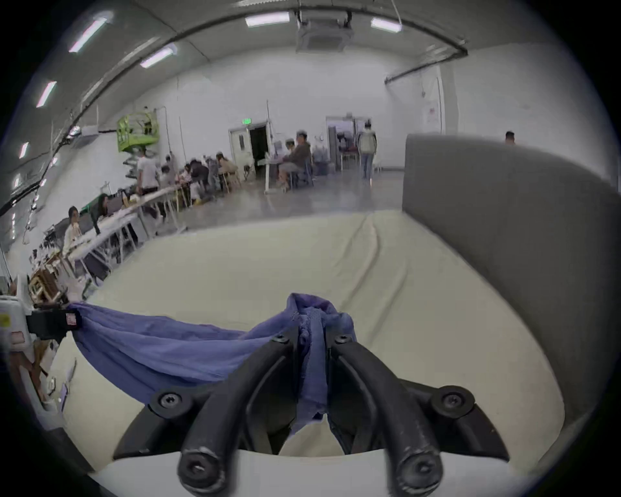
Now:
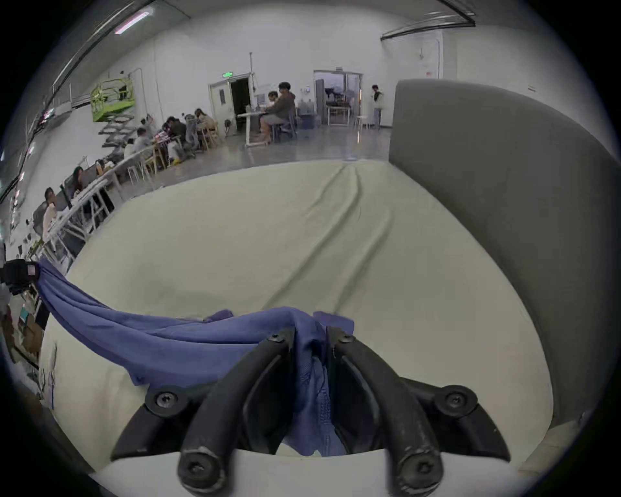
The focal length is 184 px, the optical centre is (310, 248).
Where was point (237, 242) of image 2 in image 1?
[277, 292]
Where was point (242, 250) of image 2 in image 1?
[282, 299]
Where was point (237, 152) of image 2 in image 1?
[256, 196]
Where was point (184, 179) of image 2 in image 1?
[208, 223]
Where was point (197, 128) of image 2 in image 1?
[218, 172]
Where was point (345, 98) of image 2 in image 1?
[355, 142]
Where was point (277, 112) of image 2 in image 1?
[294, 160]
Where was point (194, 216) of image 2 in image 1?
[231, 265]
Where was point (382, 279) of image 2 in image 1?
[402, 321]
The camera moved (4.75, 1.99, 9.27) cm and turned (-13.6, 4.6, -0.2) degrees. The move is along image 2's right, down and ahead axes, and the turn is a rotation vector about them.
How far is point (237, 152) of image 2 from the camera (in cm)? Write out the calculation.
Same point in image 1: (256, 196)
Lens distortion: too large to triangulate
Depth ≈ 323.9 cm
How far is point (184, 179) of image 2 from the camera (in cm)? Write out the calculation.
Same point in image 1: (208, 223)
Lens distortion: too large to triangulate
Depth ≈ 236.0 cm
